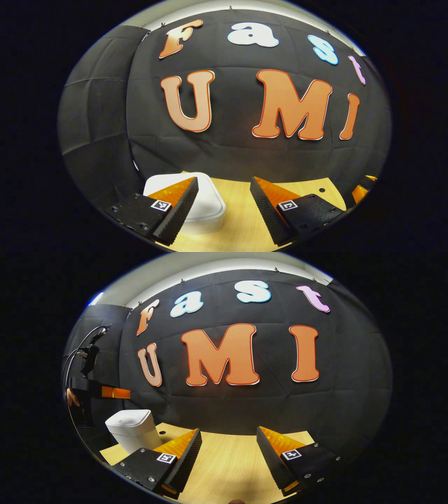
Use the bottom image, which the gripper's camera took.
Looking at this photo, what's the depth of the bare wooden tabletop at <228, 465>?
0.366 meters
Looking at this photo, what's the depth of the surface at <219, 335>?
0.466 meters
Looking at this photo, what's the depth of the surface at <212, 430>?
0.644 meters
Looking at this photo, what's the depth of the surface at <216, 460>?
0.400 meters
